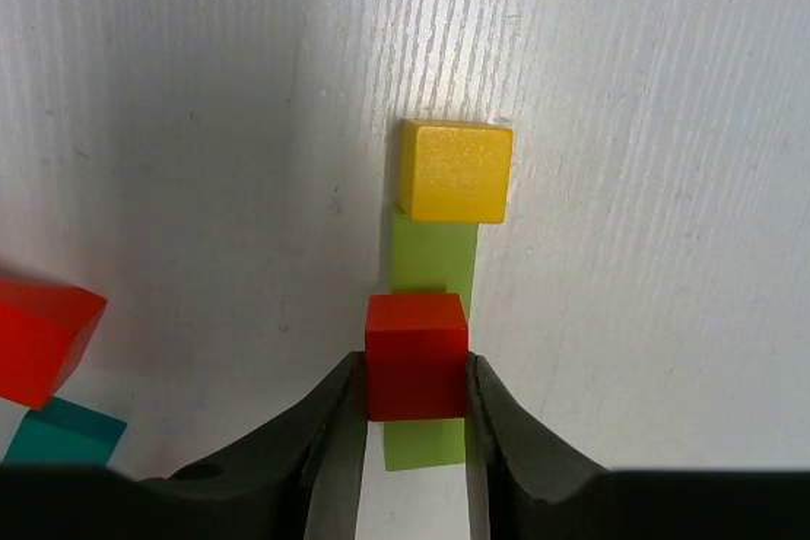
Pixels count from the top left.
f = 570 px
Prompt: Rejecting the object shown lower in the frame, which of the red cube at (x=415, y=330) or the yellow cube at (x=457, y=162) would be chosen?
a) the yellow cube b) the red cube
Response: a

Prompt: Cropping in from just one edge, from which edge, top or bottom, would the yellow cube at (x=457, y=162) survive longer than the light green block at (x=431, y=251)?
a) top b) bottom
Response: b

